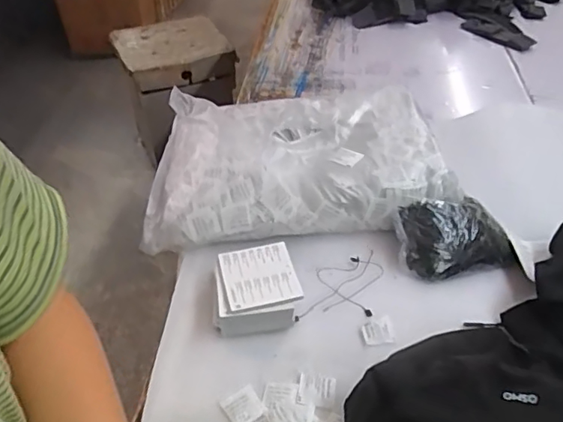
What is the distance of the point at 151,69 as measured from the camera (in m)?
1.955

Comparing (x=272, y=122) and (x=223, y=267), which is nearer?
(x=223, y=267)

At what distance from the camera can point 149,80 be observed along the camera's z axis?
77.12 inches

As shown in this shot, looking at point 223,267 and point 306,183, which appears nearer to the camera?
point 223,267

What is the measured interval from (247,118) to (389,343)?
0.458 metres

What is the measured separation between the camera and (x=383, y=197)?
0.760 m

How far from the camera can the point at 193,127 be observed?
0.909 meters

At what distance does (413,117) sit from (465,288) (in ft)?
1.067

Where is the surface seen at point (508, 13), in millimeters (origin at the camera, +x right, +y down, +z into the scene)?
(616, -536, 1480)

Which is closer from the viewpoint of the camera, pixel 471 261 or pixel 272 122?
pixel 471 261

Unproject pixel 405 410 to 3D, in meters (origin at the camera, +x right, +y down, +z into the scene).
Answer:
(0.109, 0.176, 0.474)

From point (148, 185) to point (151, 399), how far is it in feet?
5.811

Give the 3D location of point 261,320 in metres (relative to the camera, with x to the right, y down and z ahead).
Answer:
(-0.026, 0.139, 0.681)

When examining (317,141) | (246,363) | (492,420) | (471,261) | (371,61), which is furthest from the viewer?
(371,61)

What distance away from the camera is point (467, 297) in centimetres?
70.5

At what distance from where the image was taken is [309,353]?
653 millimetres

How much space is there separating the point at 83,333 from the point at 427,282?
49.7 centimetres

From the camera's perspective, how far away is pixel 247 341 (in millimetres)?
669

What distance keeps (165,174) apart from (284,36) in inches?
27.28

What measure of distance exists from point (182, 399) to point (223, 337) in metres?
0.096

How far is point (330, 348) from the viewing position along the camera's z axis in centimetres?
65.8

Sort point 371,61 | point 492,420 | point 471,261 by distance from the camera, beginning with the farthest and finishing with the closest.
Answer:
point 371,61 > point 471,261 > point 492,420

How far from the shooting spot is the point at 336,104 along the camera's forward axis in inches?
37.22
